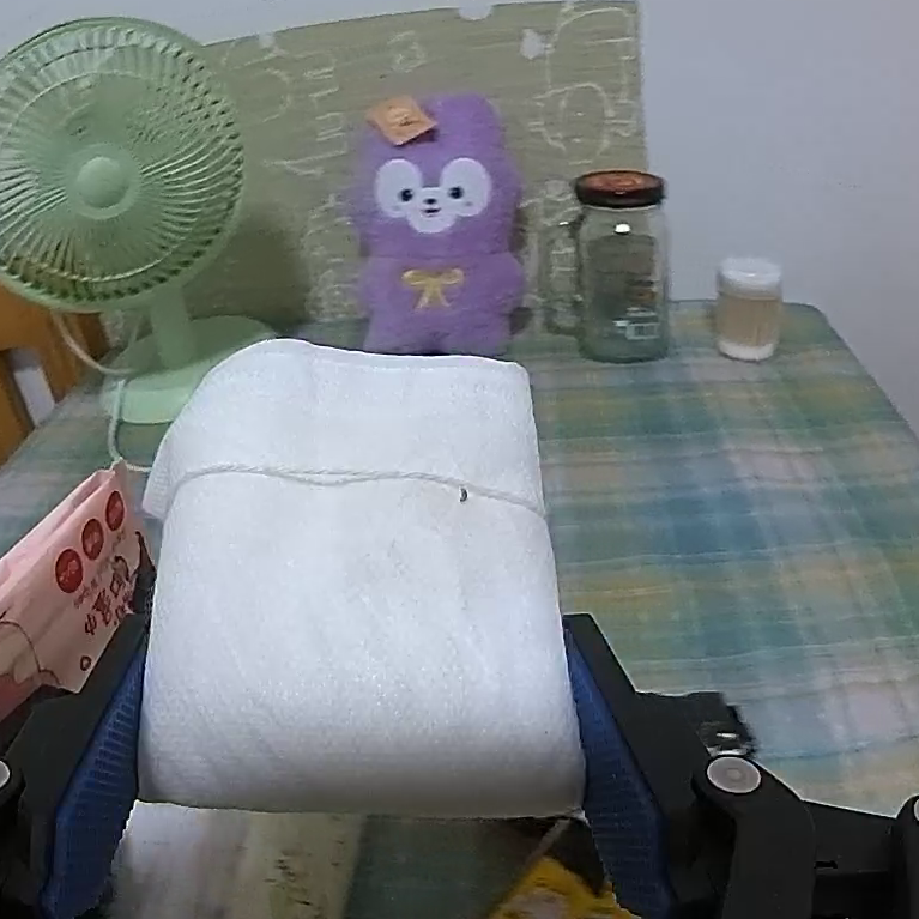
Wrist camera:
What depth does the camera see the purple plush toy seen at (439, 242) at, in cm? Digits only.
54.9

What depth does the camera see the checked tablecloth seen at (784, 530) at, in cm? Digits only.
36.6

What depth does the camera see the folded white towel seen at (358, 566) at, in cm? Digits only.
11.0

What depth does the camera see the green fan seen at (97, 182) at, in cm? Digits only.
44.0

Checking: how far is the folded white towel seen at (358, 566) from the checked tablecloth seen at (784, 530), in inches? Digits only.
13.9

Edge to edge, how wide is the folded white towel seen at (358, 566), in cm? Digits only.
6.3

